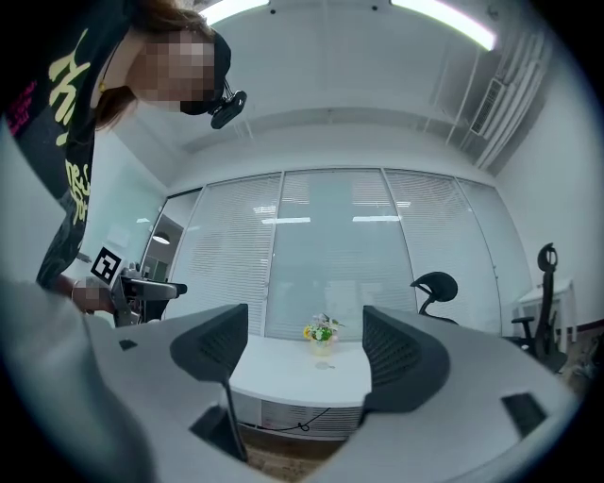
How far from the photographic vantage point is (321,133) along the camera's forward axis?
1.798 meters

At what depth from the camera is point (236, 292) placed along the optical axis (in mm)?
1002

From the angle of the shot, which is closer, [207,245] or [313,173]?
[207,245]

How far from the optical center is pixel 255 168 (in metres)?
1.640

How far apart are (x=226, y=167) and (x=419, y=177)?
8.140ft

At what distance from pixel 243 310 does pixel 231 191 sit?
70.68 inches

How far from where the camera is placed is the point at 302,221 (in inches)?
47.29

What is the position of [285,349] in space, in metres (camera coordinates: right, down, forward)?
(-0.084, 0.596, 0.645)

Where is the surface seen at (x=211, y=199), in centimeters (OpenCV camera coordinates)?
(-111.7, -49.6, 156.7)

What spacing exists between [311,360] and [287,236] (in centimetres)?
87.4

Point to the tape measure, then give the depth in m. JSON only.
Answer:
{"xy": [323, 365], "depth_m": 0.463}

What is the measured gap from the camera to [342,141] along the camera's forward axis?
1.638m

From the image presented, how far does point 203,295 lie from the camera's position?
1029 millimetres

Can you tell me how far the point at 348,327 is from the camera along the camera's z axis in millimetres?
805

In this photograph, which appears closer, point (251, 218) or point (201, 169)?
point (251, 218)

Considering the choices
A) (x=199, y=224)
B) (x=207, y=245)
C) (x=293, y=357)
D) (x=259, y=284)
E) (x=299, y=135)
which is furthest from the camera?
(x=299, y=135)

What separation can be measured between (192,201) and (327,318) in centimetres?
226.3

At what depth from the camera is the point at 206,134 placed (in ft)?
6.352
